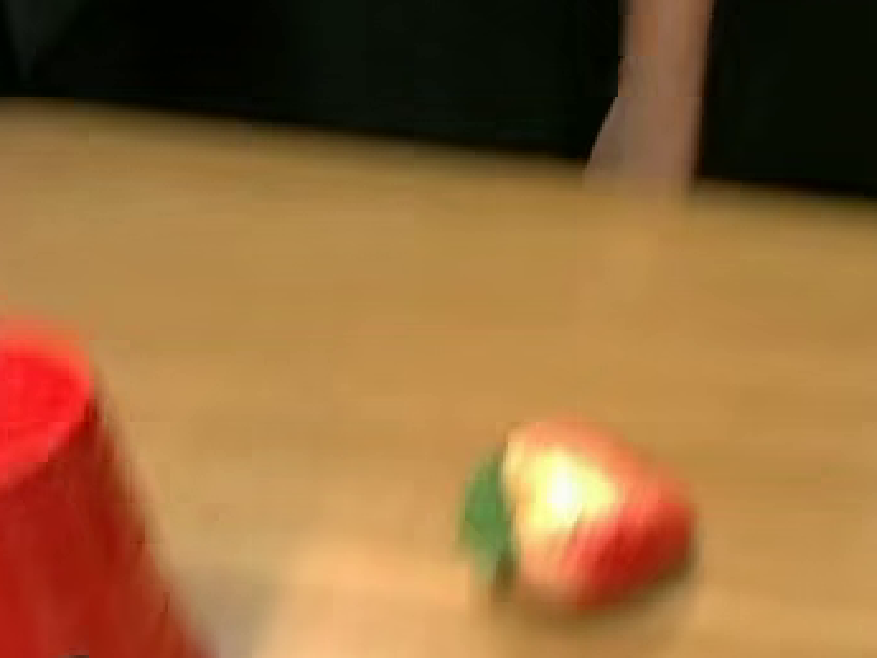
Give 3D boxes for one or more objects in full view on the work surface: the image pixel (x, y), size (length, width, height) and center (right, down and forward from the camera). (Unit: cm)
- red strawberry: [568, 514], [6.8, 5.0, 5.0], [4.4, 6.9, 32.3] cm

